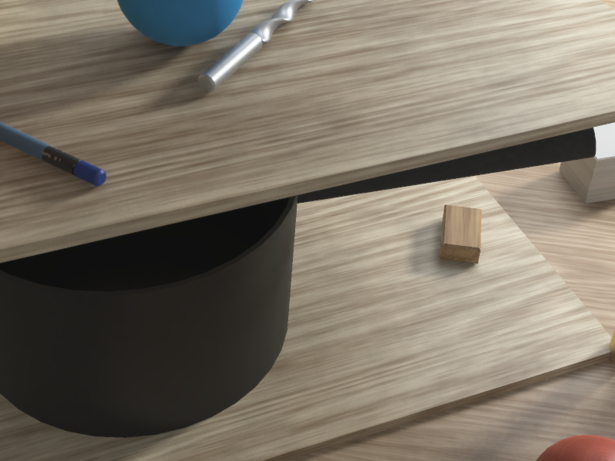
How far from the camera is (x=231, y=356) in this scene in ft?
1.890

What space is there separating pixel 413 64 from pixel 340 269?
0.661 ft

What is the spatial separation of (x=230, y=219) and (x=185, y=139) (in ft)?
0.764

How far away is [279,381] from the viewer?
0.621 meters

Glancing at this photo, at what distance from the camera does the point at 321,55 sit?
535 millimetres

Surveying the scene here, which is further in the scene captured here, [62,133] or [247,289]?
[247,289]

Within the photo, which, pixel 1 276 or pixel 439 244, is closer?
pixel 1 276

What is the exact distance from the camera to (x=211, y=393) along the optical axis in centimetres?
58.4

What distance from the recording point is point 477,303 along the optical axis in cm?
67.8

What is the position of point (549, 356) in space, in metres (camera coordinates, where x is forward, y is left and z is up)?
(0.645, -0.150, -0.078)

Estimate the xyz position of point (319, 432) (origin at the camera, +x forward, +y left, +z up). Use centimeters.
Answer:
(59.3, -0.7, -11.5)

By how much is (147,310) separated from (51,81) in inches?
4.80

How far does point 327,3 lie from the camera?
1.892ft

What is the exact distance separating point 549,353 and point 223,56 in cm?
28.5

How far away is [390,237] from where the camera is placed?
723mm

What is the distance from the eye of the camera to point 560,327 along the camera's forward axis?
664 millimetres

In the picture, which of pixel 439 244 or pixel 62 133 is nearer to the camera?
pixel 62 133
